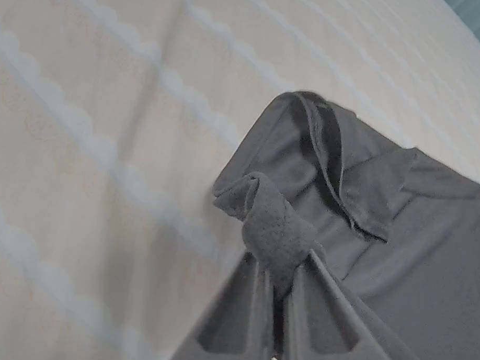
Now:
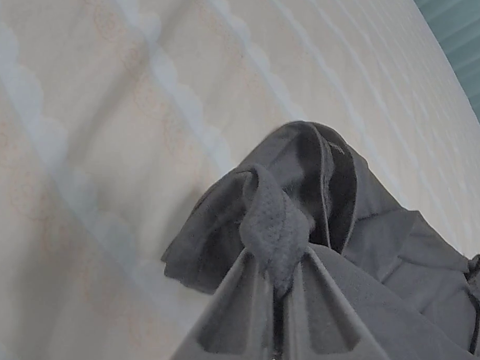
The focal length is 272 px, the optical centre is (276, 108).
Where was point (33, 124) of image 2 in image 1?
[89, 141]
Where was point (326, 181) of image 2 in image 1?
[317, 135]
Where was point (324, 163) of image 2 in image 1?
[312, 121]
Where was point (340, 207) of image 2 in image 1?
[331, 152]
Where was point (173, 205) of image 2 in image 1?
[201, 175]
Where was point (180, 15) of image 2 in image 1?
[173, 34]
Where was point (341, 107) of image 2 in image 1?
[328, 71]
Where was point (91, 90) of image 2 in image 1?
[124, 108]
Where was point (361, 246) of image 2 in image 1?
[361, 183]
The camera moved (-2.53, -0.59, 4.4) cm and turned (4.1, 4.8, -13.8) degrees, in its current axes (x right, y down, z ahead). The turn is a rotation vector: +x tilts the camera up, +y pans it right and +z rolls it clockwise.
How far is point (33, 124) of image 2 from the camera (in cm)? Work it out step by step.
Same point in image 1: (89, 141)
Lens distortion: too large to triangulate
Depth by eye ≈ 9.4 cm
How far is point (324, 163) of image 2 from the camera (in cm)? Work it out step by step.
Same point in image 1: (312, 121)
Lens distortion: small
With the camera's turn undone = (312, 121) rotated by (-4.1, -4.8, 13.8) degrees = (283, 146)
Shift in x = 283 - 324 = -41 px
Pixels from centre = 283 - 276 = 7 px
Depth = (focal length × move right - pixels from centre × move ahead) / shift = (272 × (-2.53) - 7 × 4.4) / (-41) = (-688.16 - 30.8) / (-41) = -718.96 / (-41) = 17.5 cm
